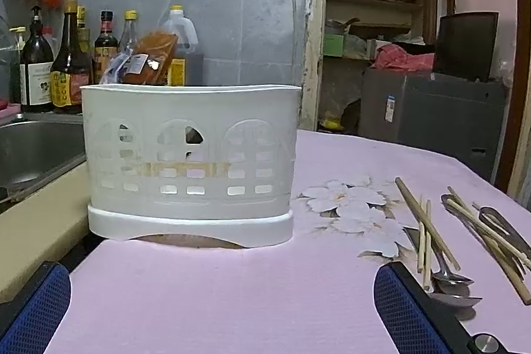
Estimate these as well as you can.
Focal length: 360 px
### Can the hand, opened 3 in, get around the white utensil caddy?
Nope

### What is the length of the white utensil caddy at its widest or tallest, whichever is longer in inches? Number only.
6.9

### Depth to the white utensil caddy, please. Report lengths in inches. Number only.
10.9

